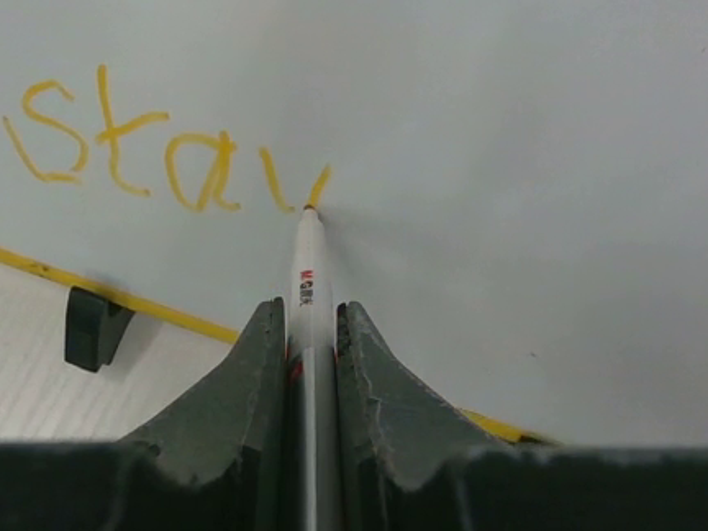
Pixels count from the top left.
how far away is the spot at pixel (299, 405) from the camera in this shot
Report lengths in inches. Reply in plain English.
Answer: Seen from the camera, the spot at pixel (299, 405) lies at a depth of 4.4 inches.
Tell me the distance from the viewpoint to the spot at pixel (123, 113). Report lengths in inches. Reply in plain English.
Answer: The camera sees the spot at pixel (123, 113) at a depth of 8.5 inches.
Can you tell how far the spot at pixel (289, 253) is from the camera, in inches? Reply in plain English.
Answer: The z-distance from the camera to the spot at pixel (289, 253) is 8.9 inches.
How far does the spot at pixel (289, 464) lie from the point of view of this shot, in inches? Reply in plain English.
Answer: Judging by eye, the spot at pixel (289, 464) is 3.9 inches from the camera.
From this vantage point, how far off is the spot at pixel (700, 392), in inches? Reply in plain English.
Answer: The camera is separated from the spot at pixel (700, 392) by 8.6 inches.
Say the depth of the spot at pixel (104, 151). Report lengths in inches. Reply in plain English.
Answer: The distance between the lens and the spot at pixel (104, 151) is 8.8 inches.
